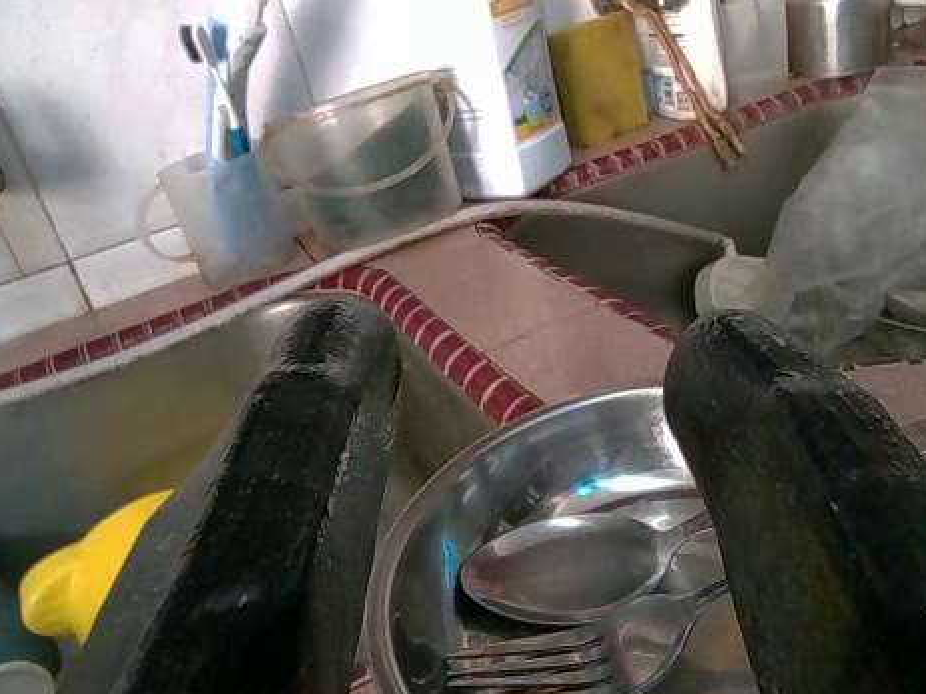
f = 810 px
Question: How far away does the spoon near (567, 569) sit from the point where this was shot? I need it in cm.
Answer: It's about 20.6 centimetres away.

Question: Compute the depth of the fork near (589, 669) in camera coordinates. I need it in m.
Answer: Its depth is about 0.180 metres.

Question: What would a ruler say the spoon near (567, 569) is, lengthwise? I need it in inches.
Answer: Maybe 2.1 inches.

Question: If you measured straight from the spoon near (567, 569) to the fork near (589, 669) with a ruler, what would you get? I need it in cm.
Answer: About 2.9 centimetres apart.

